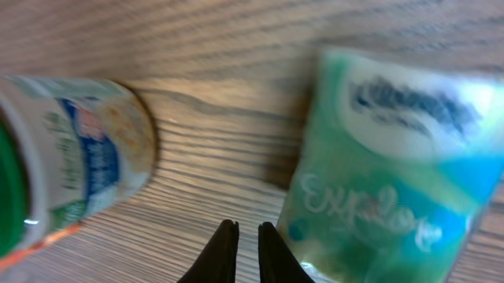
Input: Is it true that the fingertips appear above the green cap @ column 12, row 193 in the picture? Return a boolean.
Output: false
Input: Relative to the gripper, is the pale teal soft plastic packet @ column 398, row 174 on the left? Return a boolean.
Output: false
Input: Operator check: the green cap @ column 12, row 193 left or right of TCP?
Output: left
